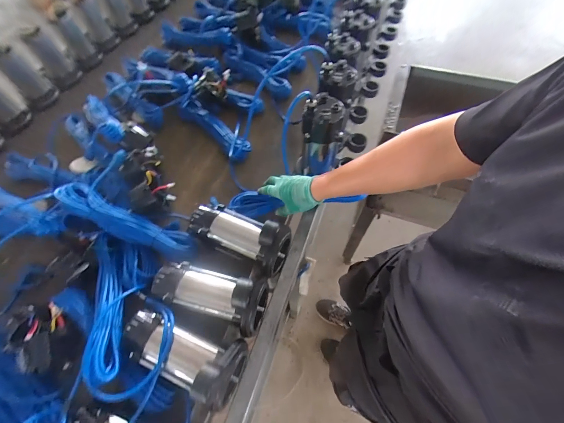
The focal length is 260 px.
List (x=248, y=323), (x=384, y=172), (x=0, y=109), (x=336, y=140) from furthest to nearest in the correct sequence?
(x=0, y=109), (x=336, y=140), (x=248, y=323), (x=384, y=172)

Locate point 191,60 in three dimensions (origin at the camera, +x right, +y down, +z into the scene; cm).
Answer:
(-34.8, -58.3, 101.6)

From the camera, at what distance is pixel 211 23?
3.622ft

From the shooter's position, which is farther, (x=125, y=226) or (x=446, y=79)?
(x=446, y=79)

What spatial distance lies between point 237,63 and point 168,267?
87.4 centimetres

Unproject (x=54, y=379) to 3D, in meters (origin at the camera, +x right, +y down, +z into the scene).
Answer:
(-0.447, 0.329, 0.517)

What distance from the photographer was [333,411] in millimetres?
1160

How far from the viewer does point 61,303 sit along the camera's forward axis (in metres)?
0.566

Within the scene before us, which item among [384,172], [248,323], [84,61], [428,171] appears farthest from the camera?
[84,61]

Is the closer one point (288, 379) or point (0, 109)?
point (0, 109)

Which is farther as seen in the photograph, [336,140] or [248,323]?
[336,140]

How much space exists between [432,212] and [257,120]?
62.0 cm

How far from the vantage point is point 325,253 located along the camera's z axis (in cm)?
144.3

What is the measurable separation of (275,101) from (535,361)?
2.984 feet

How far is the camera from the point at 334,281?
1.392 metres

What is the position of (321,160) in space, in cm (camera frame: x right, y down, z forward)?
(11.0, -14.2, 73.0)

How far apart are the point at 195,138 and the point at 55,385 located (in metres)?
0.739

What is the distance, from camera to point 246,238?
604mm

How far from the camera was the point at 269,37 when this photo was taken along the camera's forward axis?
109.1 cm

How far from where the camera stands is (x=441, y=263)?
0.300m

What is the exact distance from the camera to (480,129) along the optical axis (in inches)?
12.53

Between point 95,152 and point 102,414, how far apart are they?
25.28 inches

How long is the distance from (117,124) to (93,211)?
283 millimetres
